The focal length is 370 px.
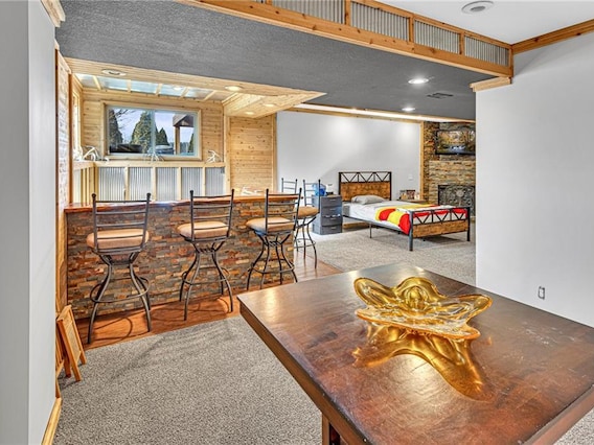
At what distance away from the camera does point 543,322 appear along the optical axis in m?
1.41

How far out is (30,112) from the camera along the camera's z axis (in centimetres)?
158

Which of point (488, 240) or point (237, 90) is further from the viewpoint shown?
point (237, 90)

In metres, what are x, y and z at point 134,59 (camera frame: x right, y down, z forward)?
(-1.53, -1.54, 3.55)

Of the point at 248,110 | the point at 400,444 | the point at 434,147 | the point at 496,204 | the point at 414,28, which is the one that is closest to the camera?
the point at 400,444

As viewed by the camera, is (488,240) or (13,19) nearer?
(13,19)

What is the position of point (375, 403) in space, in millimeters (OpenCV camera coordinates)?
(202, 464, 947)

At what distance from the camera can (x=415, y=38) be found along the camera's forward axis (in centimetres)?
277

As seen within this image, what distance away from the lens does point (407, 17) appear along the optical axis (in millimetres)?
2714

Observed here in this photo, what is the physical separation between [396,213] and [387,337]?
6.18 meters

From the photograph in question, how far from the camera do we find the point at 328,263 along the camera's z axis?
18.6 feet

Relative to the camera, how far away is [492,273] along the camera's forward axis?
3.76 meters

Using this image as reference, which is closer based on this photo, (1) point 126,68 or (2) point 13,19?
(2) point 13,19

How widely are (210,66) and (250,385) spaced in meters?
2.99

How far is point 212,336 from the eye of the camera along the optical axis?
3193 mm

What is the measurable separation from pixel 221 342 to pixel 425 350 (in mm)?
2231

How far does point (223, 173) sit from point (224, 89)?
308 cm

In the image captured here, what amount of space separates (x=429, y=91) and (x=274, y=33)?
296 cm

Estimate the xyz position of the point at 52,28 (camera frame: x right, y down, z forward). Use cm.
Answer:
(-138, -110, 215)

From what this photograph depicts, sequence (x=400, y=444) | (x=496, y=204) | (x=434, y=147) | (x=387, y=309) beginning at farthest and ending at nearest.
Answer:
(x=434, y=147)
(x=496, y=204)
(x=387, y=309)
(x=400, y=444)

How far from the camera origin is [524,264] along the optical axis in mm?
3438

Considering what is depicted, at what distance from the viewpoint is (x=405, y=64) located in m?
3.67

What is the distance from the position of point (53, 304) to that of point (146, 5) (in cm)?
191
